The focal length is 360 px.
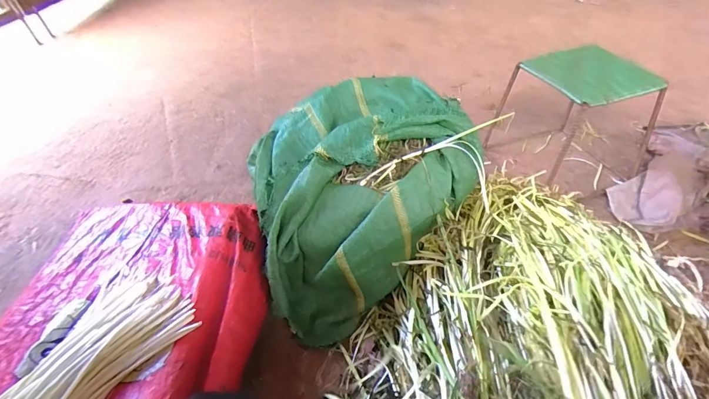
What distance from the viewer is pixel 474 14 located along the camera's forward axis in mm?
2111

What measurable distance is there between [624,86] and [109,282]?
44.12 inches

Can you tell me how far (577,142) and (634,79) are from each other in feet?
1.198

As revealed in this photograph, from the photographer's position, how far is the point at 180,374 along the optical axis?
519 mm

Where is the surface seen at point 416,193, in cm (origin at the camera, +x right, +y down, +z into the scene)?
(11.5, -1.1, 66.8)

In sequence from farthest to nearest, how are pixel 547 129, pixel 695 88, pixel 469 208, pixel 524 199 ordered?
pixel 695 88 > pixel 547 129 > pixel 469 208 > pixel 524 199

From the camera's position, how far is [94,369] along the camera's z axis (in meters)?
0.492

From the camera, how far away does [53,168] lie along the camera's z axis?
1092 millimetres

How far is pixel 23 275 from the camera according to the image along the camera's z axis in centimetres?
86.0

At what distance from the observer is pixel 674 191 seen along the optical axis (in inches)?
35.31

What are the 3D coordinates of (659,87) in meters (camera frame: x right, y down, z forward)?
(0.689, -0.253, 0.813)

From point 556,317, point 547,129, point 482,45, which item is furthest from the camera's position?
point 482,45

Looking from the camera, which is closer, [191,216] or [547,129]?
[191,216]

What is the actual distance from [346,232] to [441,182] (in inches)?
7.96

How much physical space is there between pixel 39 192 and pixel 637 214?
1704 millimetres

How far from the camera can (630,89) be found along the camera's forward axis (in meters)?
0.807

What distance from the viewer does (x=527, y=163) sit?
1142 millimetres

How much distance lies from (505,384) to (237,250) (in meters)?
0.502

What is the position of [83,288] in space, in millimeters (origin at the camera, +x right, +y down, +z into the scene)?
(-465, 152, 616)

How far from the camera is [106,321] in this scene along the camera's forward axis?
20.54 inches

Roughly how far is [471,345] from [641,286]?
10.25 inches

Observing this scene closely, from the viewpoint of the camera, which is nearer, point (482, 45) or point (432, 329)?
point (432, 329)

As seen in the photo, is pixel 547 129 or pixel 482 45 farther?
pixel 482 45
